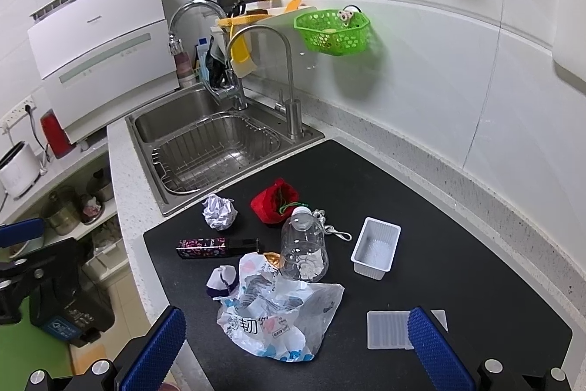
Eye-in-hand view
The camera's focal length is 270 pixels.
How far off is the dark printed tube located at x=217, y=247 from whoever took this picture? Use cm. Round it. Approx. 37 centimeters
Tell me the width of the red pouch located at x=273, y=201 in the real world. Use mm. Approx. 74 millimeters
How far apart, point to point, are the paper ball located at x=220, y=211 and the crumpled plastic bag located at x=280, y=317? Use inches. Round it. Approx. 8 inches
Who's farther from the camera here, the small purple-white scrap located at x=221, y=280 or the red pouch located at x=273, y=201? The red pouch
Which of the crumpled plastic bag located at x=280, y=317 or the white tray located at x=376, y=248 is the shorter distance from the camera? The crumpled plastic bag
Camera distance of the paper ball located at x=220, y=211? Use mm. Approx. 388 millimeters
